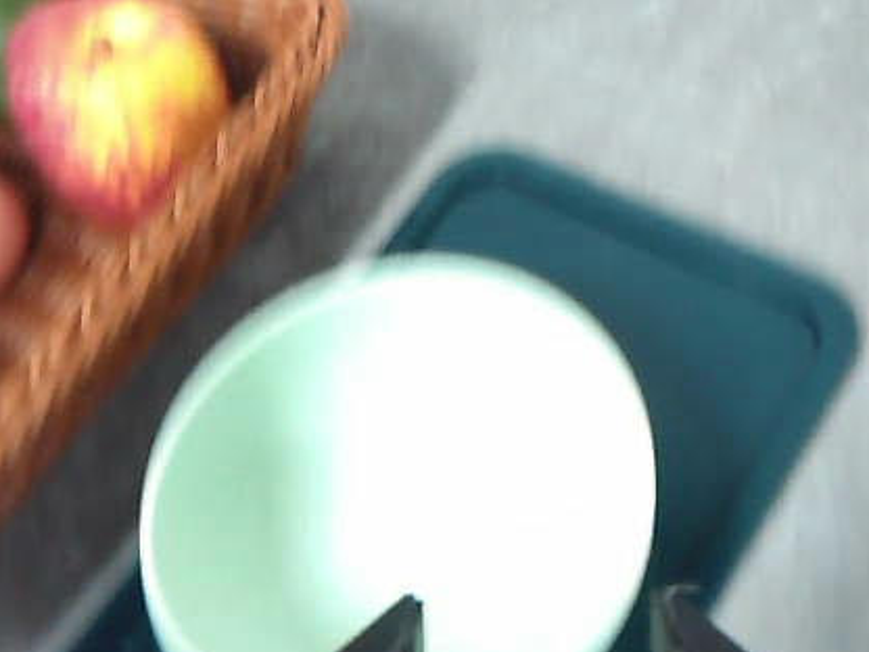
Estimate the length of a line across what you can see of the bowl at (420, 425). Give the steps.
Actual span ≈ 13.0 cm
Edge pixels: (150, 453), (645, 553)
Apparent span = √((645 - 150)² + (553 - 453)²) = 505 px
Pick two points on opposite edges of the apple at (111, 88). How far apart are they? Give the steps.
Actual span ≈ 6.9 cm
Edge pixels: (37, 164), (187, 13)
Apparent span = √((187 - 37)² + (164 - 13)²) = 213 px
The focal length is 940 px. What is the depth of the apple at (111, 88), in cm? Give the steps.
Depth = focal length · actual span / apparent span = 940 · 6.9 / 213 = 30.5 cm
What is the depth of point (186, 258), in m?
0.307
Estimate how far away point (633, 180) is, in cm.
34.0
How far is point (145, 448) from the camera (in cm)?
31.9
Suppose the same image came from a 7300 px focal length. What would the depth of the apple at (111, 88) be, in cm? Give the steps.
Depth = focal length · actual span / apparent span = 7300 · 6.9 / 213 = 236.5 cm
